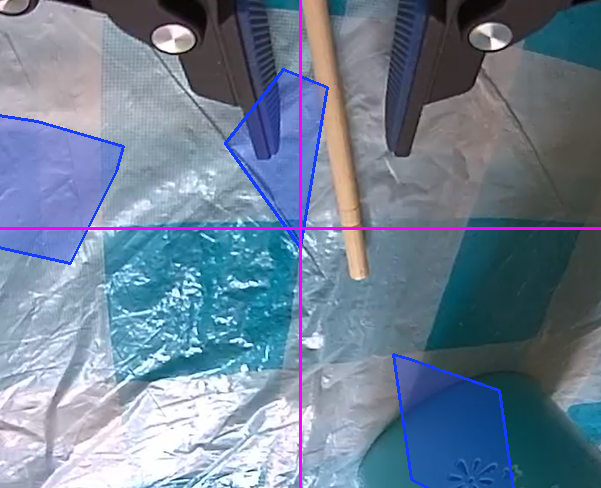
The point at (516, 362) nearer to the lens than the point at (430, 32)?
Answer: nope
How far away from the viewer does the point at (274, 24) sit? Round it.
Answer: Estimated at 12 centimeters.
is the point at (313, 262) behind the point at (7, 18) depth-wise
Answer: yep
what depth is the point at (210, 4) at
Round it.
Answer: About 8 centimeters from the camera.
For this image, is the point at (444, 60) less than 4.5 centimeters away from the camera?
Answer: nope
